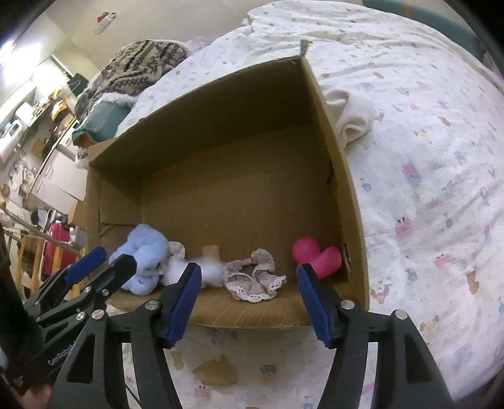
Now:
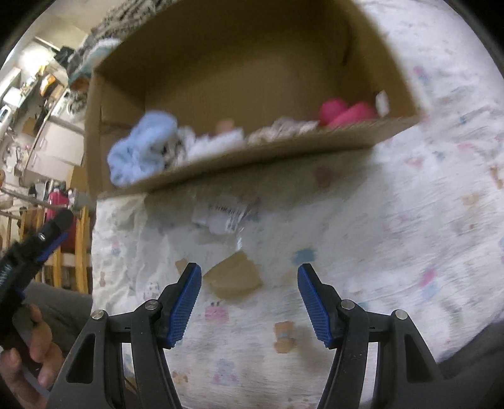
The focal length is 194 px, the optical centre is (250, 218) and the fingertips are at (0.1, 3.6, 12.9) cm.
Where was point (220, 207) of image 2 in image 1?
[205, 326]
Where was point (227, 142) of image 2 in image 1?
[210, 277]
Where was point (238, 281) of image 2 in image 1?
[219, 376]
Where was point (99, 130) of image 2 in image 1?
[98, 230]
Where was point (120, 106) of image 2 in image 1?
[117, 203]
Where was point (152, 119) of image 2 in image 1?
[145, 236]
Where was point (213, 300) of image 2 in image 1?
[200, 384]
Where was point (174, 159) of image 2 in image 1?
[166, 273]
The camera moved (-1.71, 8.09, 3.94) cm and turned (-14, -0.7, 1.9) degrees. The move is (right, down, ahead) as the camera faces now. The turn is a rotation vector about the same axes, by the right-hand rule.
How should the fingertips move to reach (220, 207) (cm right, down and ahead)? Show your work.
In image 1: (205, 326)
Lens distortion: too large to triangulate
Depth by eye ≈ 17.5 cm
Right of the camera = (x − centre x) × depth ÷ focal length = (220 − 250) × 17.5 ÷ 194 = -2.7 cm
Down from the camera = (y − centre y) × depth ÷ focal length = (207 − 218) × 17.5 ÷ 194 = -1.0 cm
Offset = (right, down, depth) − fingertips = (-2.7, -1.0, 17.5) − (0.1, 3.6, 12.9) = (-2.8, -4.6, 4.6) cm
If I closed now, would that point be between the fingertips? no
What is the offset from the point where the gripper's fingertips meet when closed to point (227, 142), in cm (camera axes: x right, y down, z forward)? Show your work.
In image 1: (210, 277)
Lens distortion: small
Corrected for the turn = (210, 277) rotated by (14, 0.7, -1.9) degrees = (215, 229)
Disparity in y = 229 − 142 = 87 px
Pixels from centre = 229 − 218 = 11 px
Depth = (focal length × move down − pixels from centre × move ahead) ÷ disparity = (194 × 8.09 − 11 × 3.94) ÷ 87 = (1569.46 − 43.34) ÷ 87 = 1526.12 ÷ 87 = 17.5 cm
Right of the camera ≈ -2.2 cm
Down from the camera ≈ -7.2 cm
Offset = (right, down, depth) − fingertips = (-2.2, -7.2, 17.5) − (0.1, 3.6, 12.9) = (-2.3, -10.8, 4.6) cm
If I closed now, would that point be between the fingertips? no
